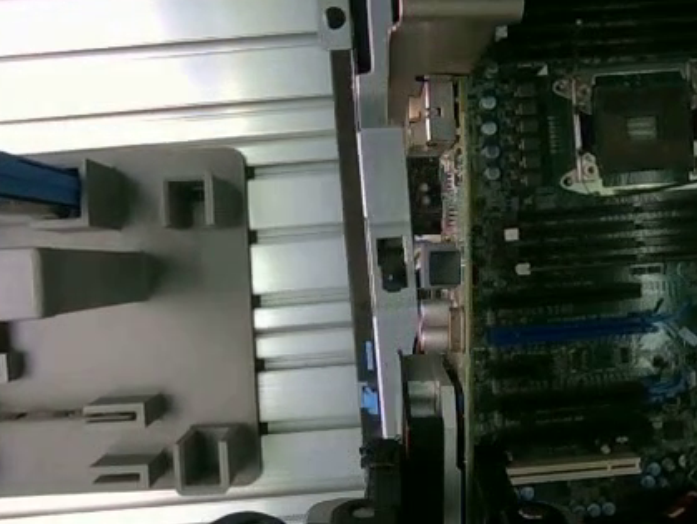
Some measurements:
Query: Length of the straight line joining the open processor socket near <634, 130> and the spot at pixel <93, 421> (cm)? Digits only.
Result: 36.0
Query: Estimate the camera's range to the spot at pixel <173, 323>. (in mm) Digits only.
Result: 411
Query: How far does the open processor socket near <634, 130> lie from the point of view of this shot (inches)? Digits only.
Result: 14.7
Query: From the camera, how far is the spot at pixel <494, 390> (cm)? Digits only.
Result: 38.4
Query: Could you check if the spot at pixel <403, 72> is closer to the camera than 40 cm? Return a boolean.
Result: True
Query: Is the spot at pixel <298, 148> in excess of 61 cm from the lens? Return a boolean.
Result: False
